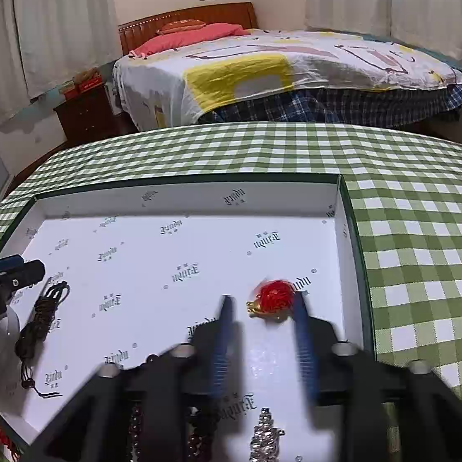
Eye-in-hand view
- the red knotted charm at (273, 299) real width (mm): 17
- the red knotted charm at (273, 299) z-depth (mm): 133
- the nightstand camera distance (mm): 1492
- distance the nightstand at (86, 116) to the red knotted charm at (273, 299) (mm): 2221
